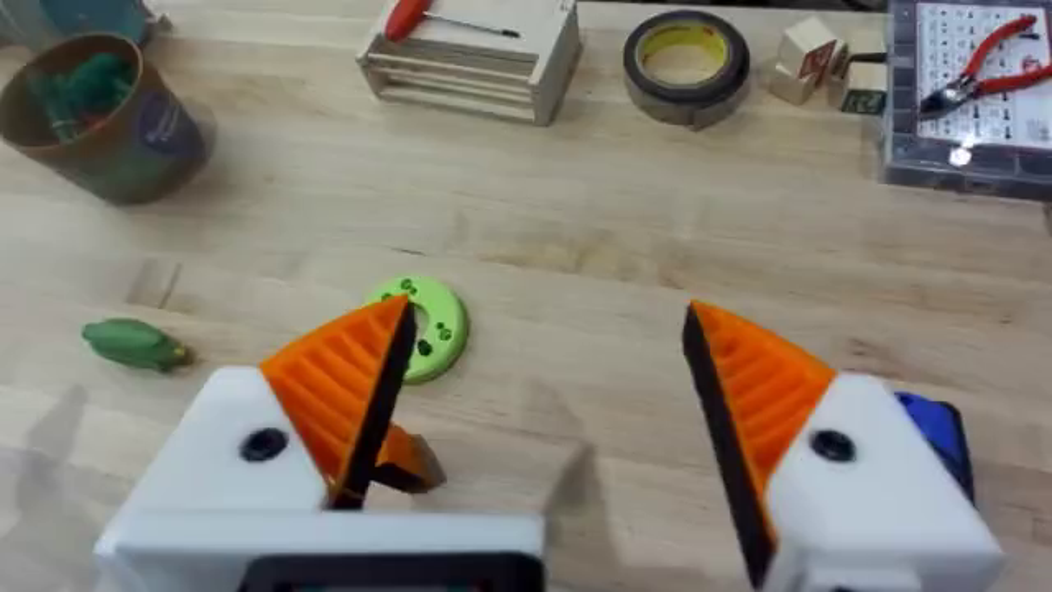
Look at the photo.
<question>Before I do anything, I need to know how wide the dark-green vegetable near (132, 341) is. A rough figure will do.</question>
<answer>37 millimetres</answer>
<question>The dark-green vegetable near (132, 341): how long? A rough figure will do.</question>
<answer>88 millimetres</answer>
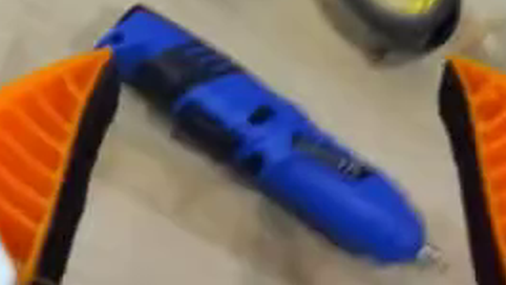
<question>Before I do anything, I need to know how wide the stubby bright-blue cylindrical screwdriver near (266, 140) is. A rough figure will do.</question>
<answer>47 millimetres</answer>
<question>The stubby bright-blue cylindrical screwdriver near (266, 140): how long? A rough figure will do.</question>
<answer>206 millimetres</answer>
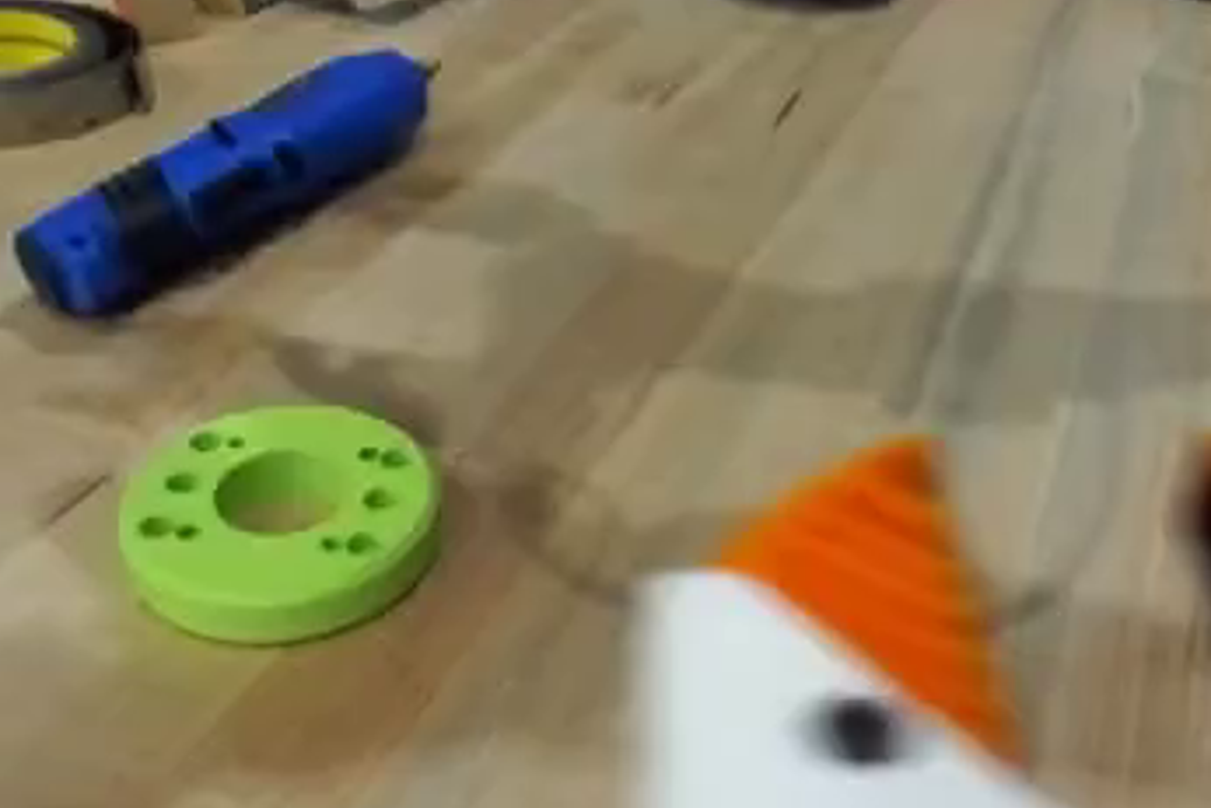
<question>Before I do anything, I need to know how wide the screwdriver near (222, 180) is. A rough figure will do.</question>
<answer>47 millimetres</answer>
